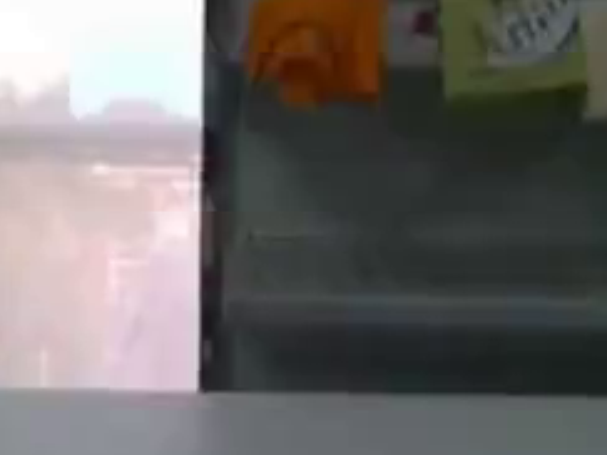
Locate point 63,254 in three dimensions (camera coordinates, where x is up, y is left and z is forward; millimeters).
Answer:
(-60, 524, 1753)

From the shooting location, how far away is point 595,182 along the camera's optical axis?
1.592 meters

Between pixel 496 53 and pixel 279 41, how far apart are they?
0.291 m

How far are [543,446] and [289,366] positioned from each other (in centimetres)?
102.2

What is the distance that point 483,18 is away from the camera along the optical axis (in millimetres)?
1163

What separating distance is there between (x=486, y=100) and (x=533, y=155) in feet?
1.476

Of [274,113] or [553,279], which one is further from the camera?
[274,113]

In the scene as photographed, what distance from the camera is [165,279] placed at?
176.4cm

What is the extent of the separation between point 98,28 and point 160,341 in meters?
0.669

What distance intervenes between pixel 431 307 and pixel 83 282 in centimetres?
87.7

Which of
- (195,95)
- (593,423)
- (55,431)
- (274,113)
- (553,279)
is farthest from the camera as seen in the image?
(195,95)

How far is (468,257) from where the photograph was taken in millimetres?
1472

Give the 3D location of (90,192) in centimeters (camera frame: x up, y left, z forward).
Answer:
(7.3, 45.5, 173.6)

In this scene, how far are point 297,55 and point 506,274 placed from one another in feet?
1.688

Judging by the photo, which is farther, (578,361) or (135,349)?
(135,349)

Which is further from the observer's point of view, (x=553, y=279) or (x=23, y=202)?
(x=23, y=202)

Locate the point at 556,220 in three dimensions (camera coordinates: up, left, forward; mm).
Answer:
(9, -470, 1599)

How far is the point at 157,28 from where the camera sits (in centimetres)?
168.9

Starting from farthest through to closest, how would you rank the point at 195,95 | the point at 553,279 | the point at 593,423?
the point at 195,95 → the point at 553,279 → the point at 593,423

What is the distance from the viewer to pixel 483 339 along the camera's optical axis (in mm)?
1582

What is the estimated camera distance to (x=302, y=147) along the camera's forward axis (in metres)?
1.537

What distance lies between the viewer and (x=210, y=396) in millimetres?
624

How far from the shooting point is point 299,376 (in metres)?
1.572
